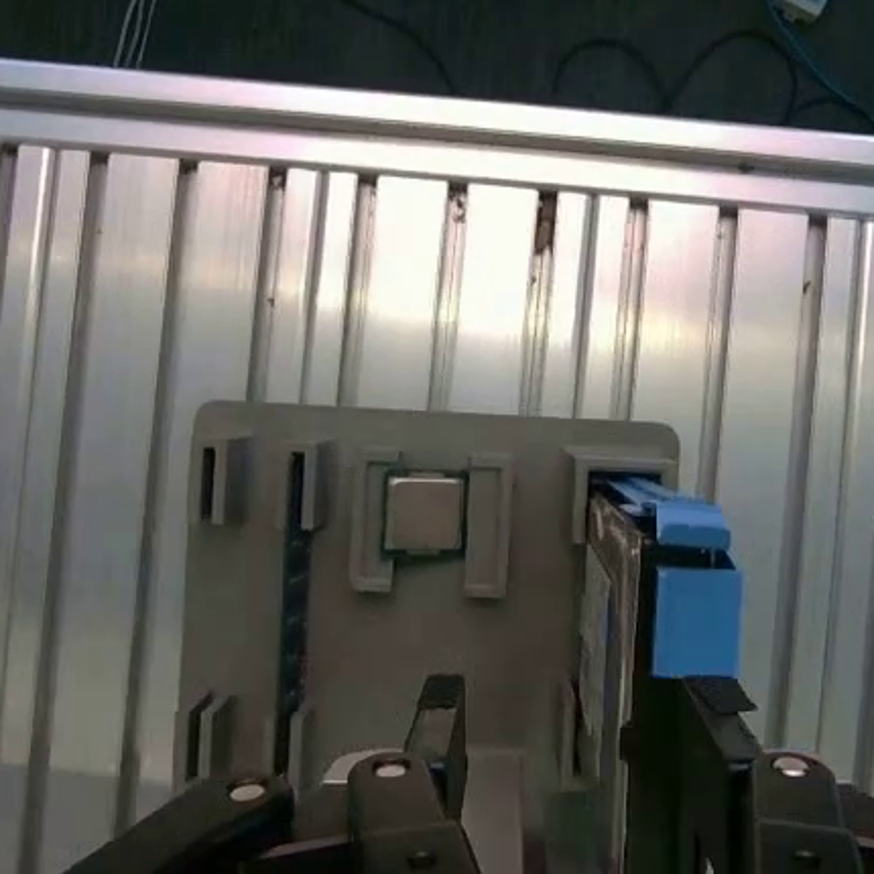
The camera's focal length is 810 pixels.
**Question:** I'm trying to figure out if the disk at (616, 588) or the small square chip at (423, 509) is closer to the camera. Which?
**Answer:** That would be the disk.

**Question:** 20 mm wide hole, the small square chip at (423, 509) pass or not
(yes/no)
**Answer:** No.

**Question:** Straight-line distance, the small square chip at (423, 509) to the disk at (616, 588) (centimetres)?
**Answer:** That's roughly 12.8 cm.

